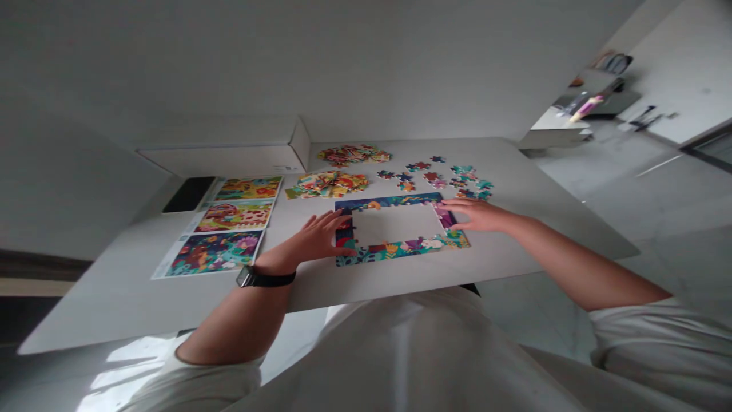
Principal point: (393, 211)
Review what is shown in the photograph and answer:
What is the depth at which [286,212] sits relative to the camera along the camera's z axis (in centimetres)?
47.6

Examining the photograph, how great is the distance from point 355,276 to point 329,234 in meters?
0.127

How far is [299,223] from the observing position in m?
0.456

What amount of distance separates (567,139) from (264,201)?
288.1 cm

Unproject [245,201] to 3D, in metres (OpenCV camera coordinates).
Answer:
(-0.407, -0.037, 0.495)

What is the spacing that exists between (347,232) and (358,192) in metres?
0.168

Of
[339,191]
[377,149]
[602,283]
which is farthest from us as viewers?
[377,149]

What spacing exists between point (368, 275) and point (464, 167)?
0.565 m

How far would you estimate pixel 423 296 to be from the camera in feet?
1.464

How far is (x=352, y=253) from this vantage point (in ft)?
1.329

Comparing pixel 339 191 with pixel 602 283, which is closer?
pixel 602 283

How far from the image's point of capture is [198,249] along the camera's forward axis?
40.9 cm

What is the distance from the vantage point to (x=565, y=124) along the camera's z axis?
167.1 centimetres

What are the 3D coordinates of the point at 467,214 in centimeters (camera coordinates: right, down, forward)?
(16.9, 0.8, 40.8)

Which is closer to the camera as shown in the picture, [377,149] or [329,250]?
[329,250]

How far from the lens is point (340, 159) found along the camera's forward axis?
628 millimetres

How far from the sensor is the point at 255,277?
11.24 inches

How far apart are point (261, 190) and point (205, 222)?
16.5cm

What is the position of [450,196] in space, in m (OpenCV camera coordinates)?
(0.176, -0.063, 0.551)

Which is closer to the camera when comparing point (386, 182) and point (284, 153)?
point (386, 182)

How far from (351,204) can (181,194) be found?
0.522 meters

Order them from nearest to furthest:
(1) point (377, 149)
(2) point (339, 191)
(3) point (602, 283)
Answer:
(3) point (602, 283) → (2) point (339, 191) → (1) point (377, 149)

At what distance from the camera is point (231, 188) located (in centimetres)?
52.5
